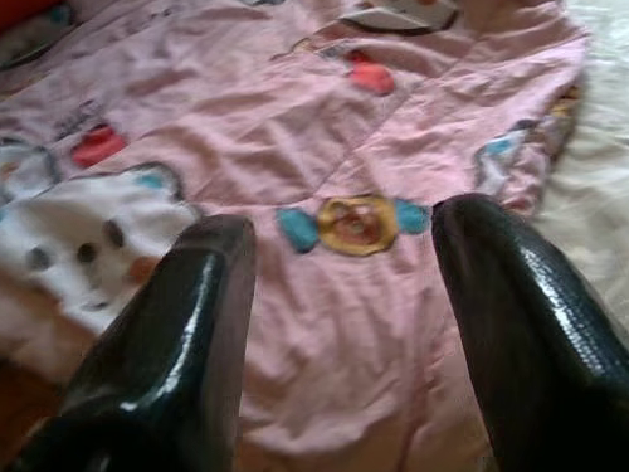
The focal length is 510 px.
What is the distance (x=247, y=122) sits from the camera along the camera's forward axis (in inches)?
18.66

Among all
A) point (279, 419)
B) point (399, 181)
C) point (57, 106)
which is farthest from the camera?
point (57, 106)

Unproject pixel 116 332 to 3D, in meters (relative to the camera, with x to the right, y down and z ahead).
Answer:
(-0.025, 0.012, 0.065)

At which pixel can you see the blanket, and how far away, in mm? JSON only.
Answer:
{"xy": [356, 101], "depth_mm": 518}

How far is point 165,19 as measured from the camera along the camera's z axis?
689mm

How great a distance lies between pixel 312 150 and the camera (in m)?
0.47

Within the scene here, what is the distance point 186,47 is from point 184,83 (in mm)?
69

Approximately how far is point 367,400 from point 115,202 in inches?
9.59

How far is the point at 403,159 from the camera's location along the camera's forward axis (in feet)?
1.59

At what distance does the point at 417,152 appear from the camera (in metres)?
0.49

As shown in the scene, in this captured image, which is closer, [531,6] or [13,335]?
[13,335]

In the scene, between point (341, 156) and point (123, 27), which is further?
point (123, 27)

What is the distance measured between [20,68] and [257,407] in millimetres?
600

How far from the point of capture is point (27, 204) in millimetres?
402

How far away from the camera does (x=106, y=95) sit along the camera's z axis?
57.9 cm

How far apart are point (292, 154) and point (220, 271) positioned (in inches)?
15.62

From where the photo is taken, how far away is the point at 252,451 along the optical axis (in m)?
0.36

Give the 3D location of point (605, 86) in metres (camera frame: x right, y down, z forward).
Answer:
(0.360, -0.185, 0.591)
